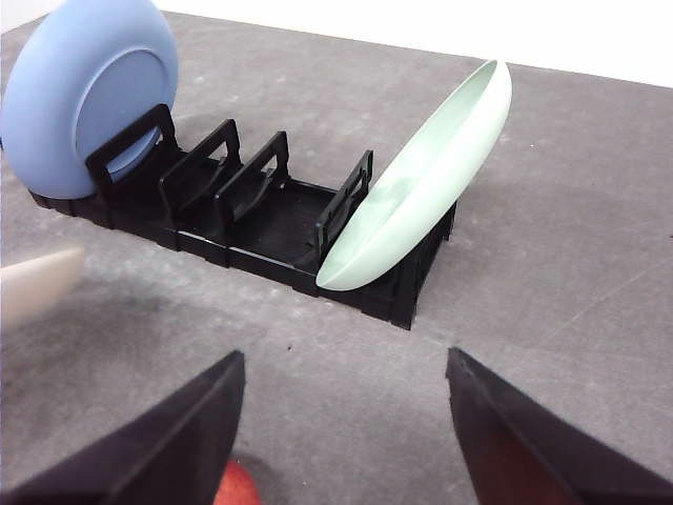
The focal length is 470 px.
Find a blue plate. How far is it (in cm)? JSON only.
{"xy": [97, 65], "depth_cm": 35.6}
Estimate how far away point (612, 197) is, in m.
0.461
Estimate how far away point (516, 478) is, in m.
0.085
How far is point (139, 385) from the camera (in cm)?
34.0
